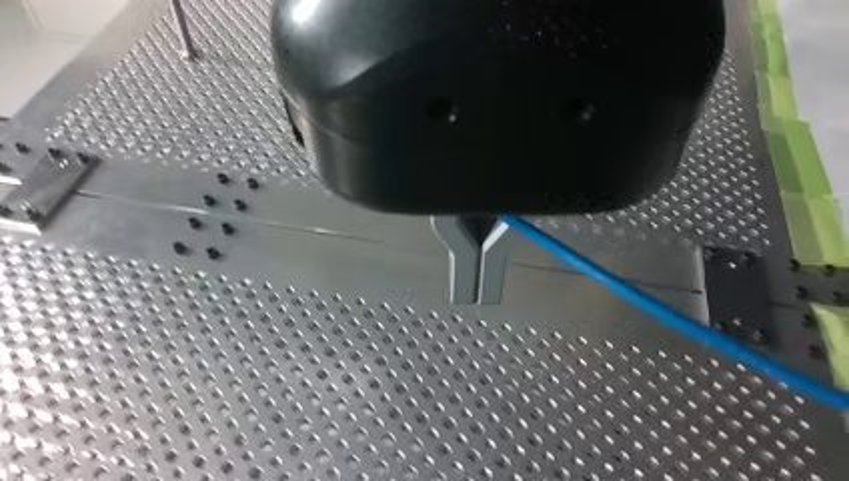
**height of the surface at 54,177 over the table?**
Around 0 centimeters

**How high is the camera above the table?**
Around 41 centimeters

